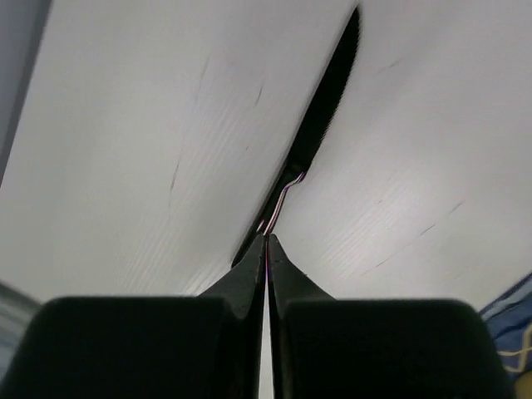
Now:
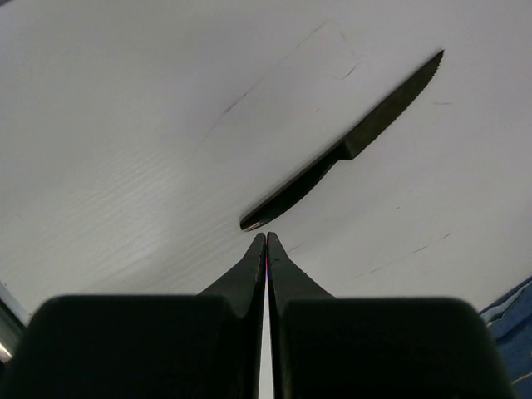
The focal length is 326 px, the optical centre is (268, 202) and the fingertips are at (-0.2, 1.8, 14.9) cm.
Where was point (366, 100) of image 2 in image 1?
[290, 114]
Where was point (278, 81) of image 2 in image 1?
[198, 141]
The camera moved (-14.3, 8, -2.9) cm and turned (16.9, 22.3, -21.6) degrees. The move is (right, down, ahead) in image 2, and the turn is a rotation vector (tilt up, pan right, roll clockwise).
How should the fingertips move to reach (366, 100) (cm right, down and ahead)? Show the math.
In image 1: (290, 114)
Lens distortion: small
Corrected for the turn = (290, 114) rotated by (-16.9, -22.3, 21.6) degrees = (176, 200)
Parallax in x = 176 - 366 = -190 px
Pixels from centre = 176 - 268 = -92 px
Depth = (focal length * move right - pixels from centre * move ahead) / parallax = (326 * (-14.3) - (-92) * (-2.9)) / (-190) = (-4661.8 - 266.8) / (-190) = -4928.6 / (-190) = 25.9 cm
Right of the camera = (x - centre x) * depth / focal length = (366 - 268) * 25.9 / 326 = 7.8 cm
Down from the camera = (y - centre y) * depth / focal length = (100 - 202) * 25.9 / 326 = -8.1 cm
Offset = (right, down, depth) - fingertips = (7.8, -8.1, 25.9) - (-0.2, 1.8, 14.9) = (8.0, -9.9, 11.0) cm
Between the fingers? no
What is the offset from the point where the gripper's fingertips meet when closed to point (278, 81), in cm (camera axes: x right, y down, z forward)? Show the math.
In image 1: (198, 141)
Lens distortion: small
Corrected for the turn = (198, 141) rotated by (-16.9, -22.3, 21.6) degrees = (66, 184)
Parallax in x = 66 - 278 = -212 px
Pixels from centre = 66 - 268 = -202 px
Depth = (focal length * move right - pixels from centre * move ahead) / parallax = (326 * (-14.3) - (-202) * (-2.9)) / (-212) = (-4661.8 - 585.8) / (-212) = -5247.6 / (-212) = 24.8 cm
Right of the camera = (x - centre x) * depth / focal length = (278 - 268) * 24.8 / 326 = 0.8 cm
Down from the camera = (y - centre y) * depth / focal length = (81 - 202) * 24.8 / 326 = -9.2 cm
Offset = (right, down, depth) - fingertips = (0.8, -9.2, 24.8) - (-0.2, 1.8, 14.9) = (1.0, -11.0, 9.9) cm
Between the fingers? no
